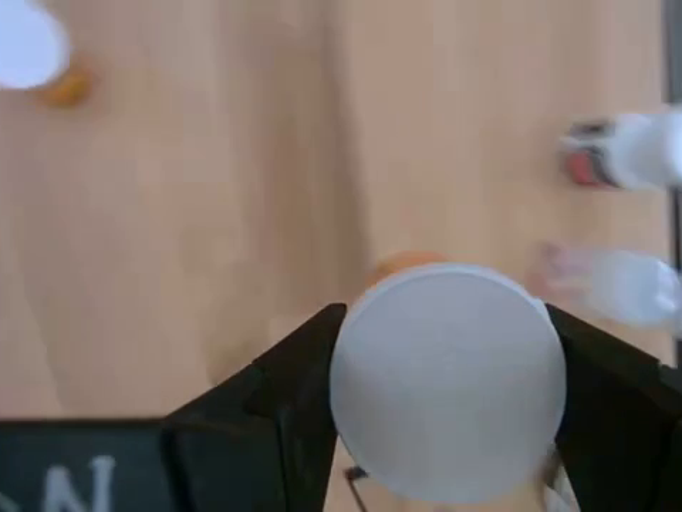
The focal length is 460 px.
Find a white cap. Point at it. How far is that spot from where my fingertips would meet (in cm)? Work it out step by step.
Where the fingertips would meet: pixel (430, 336), depth ≈ 10.9 cm
White cap: pixel (449, 360), depth ≈ 8.5 cm
Forward = object depth - fingertip depth = 8.5 - 10.9 = -2.4 cm
Right of the fingertips ≈ 0.1 cm
Down from the fingertips ≈ 0.0 cm
Straight-line distance = sqrt(forward^2 + right^2 + down^2) = sqrt((-2.4)^2 + 0.1^2 + 0.0^2) = 2.4 cm
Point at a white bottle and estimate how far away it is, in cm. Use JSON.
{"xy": [635, 151], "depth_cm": 19.6}
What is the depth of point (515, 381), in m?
0.085
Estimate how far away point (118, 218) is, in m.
0.293
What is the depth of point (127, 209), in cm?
29.5
